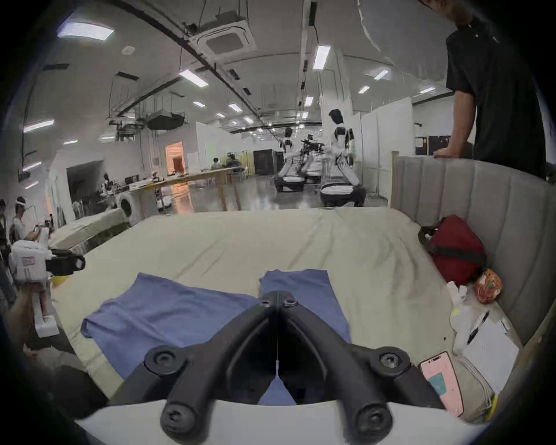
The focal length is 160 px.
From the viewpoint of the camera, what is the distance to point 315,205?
9.103 feet

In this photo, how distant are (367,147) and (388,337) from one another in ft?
12.64

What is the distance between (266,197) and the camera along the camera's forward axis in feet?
12.46

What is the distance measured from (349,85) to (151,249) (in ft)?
22.22

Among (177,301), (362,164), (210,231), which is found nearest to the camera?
(177,301)

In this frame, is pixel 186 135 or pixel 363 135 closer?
pixel 363 135

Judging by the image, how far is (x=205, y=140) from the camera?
6520 mm

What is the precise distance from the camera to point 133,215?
2.11 metres

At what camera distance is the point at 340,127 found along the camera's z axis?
196.7 centimetres

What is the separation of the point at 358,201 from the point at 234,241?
2125 mm

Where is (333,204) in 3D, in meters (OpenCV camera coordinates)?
(0.834, -0.272, 2.363)

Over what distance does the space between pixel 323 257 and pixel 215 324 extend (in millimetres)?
378

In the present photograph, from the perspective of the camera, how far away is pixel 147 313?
0.963 ft

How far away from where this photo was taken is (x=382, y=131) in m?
2.32

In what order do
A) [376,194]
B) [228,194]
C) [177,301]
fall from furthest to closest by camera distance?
[228,194] > [376,194] > [177,301]

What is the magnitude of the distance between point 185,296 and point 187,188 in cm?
780.3

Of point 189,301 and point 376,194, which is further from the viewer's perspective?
point 376,194

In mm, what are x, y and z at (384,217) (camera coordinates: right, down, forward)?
(586, -31, 782)

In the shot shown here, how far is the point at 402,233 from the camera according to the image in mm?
590

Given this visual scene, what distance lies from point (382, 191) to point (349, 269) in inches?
117.68

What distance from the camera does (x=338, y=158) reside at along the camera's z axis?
7.354 feet

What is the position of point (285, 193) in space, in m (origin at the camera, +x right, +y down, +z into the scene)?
(0.174, -0.686, 3.862)
